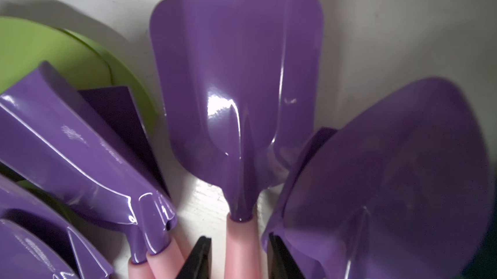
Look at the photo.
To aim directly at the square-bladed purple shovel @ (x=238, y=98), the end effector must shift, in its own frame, up.
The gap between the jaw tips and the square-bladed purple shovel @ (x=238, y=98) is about 66 mm.
